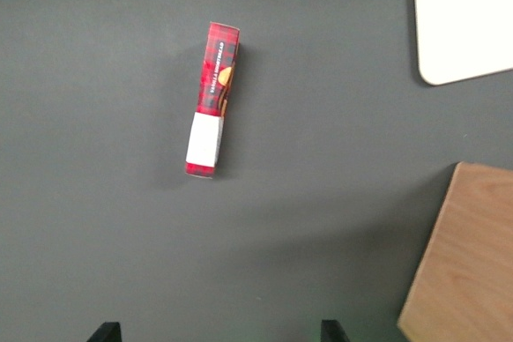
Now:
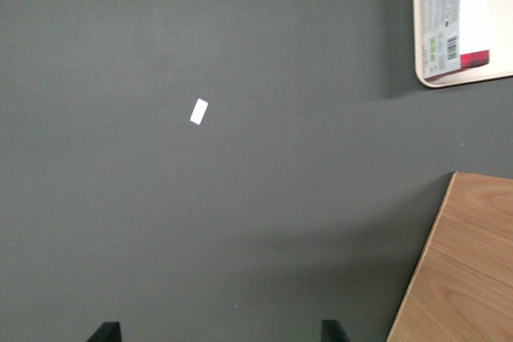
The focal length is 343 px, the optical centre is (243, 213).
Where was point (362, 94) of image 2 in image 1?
[369, 95]
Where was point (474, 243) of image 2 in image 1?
[479, 231]
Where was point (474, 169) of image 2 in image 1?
[476, 158]
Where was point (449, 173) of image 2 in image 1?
[453, 163]
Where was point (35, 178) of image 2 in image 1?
[64, 193]
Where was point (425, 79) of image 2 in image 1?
[427, 78]
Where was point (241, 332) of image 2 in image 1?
[264, 322]
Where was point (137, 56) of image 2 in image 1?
[153, 72]
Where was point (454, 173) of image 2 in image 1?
[458, 163]
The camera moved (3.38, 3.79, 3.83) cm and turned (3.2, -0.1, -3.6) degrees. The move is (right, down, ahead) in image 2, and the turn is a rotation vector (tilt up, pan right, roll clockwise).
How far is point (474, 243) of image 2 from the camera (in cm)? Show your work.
In image 1: (479, 231)
Lens distortion: small
Corrected for the turn = (479, 231) rotated by (-3.2, 0.1, 3.6) degrees = (479, 265)
Parallax in y = 265 - 243 = 22 px
Pixels from centre = 265 - 213 = 52 px
Depth = (focal length * move down - pixels from centre * move ahead) / parallax = (343 * 3.79 - 52 * 3.83) / 22 = (1299.97 - 199.16) / 22 = 1100.81 / 22 = 50.0 cm
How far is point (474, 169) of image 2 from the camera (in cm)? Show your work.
In image 1: (476, 158)
Lens distortion: small
Corrected for the turn = (476, 158) rotated by (-3.2, 0.1, 3.6) degrees = (478, 192)
Parallax in y = 192 - 169 = 23 px
Pixels from centre = 192 - 213 = -21 px
Depth = (focal length * move down - pixels from centre * move ahead) / parallax = (343 * 3.79 - (-21) * 3.83) / 23 = (1299.97 - (-80.43)) / 23 = 1380.4 / 23 = 60.0 cm
